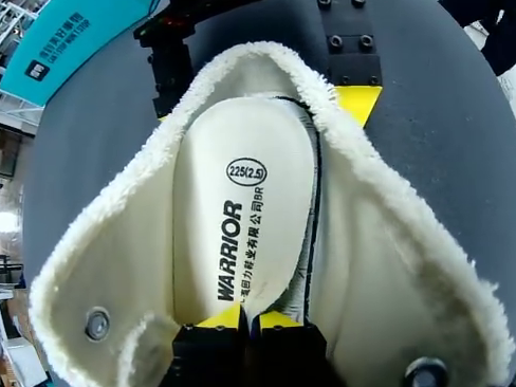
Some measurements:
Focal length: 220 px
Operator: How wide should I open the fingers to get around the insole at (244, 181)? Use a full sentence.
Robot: The physical width of the insole at (244, 181) comes out to 5.6 centimetres.
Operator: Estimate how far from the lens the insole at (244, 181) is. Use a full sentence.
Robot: The insole at (244, 181) appears at a camera distance of 8.7 centimetres.
